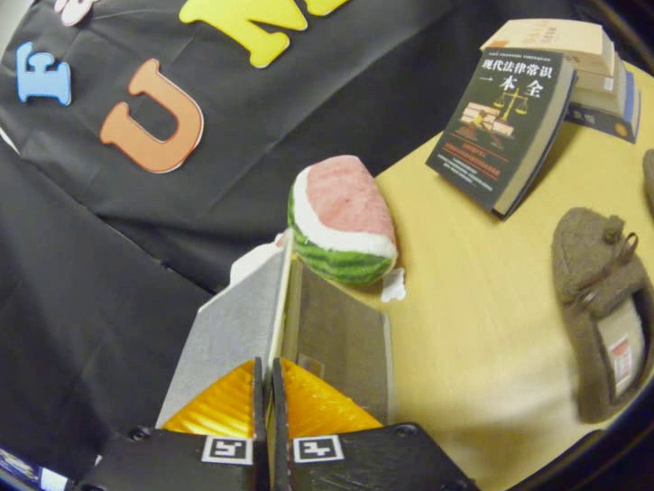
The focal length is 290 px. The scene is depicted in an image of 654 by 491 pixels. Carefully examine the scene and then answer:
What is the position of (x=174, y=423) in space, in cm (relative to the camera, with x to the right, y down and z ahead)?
(-5.0, 7.7, 7.5)

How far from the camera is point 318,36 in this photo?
47.7 cm

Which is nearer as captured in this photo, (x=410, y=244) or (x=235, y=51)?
(x=410, y=244)

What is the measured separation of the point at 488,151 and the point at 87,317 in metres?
1.095

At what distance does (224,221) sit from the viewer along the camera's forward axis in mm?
822

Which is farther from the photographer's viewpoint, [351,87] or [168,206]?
[168,206]

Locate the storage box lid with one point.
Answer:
[240,322]

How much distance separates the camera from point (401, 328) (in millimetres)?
355

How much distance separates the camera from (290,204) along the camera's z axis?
458mm

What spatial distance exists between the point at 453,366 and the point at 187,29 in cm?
89.1

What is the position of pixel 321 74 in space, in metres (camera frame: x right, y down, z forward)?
(0.006, -0.435, 0.544)

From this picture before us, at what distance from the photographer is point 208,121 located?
2.035ft

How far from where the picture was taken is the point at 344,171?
458 mm

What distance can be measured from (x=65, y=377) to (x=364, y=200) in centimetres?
101.8

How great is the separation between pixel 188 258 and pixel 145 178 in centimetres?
35.4

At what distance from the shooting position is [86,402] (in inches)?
21.04

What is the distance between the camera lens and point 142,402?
0.669 metres

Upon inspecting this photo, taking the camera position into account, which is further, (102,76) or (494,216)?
(102,76)
